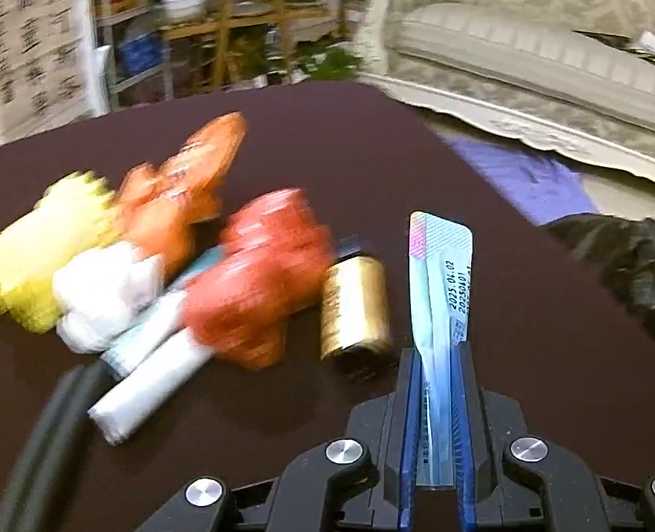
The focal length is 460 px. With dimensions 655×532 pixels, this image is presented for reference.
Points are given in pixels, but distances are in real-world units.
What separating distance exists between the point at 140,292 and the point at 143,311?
0.01 m

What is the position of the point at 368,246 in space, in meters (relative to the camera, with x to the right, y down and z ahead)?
(0.022, -0.010, 0.244)

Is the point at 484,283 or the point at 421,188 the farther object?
the point at 421,188

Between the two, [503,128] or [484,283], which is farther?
[503,128]

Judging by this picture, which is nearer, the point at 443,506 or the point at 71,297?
the point at 443,506

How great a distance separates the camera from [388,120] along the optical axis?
1.202 feet

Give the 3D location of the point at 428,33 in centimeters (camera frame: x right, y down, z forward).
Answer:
(33.1, -84.6, 146.6)

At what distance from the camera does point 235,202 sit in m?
0.27

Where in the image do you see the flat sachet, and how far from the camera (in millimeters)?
(440, 271), 135 millimeters

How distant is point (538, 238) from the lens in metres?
0.25

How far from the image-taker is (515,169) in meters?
1.48

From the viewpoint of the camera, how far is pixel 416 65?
1585 millimetres

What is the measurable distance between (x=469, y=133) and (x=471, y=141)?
6.1cm

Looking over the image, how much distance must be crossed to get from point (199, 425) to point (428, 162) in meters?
0.24

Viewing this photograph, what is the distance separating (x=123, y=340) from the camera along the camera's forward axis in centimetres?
17.7

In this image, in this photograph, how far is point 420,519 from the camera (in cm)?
13.7

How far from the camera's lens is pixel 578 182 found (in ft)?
4.69

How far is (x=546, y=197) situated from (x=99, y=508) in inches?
58.66
